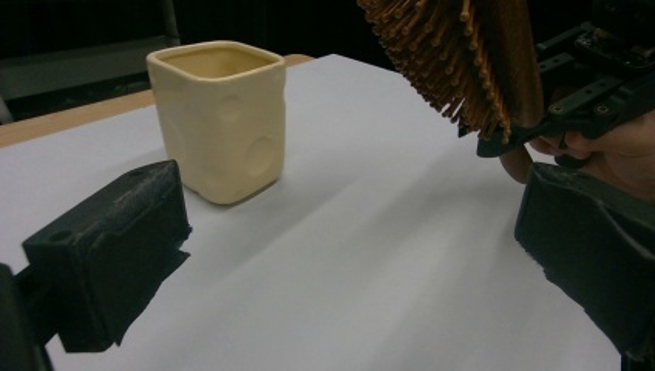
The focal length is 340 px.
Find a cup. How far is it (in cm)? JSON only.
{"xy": [220, 116], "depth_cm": 22.8}
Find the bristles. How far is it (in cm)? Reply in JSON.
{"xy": [439, 57], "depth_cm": 14.1}
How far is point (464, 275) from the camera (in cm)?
24.6
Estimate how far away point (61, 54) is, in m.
1.383
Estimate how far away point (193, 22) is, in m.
1.911
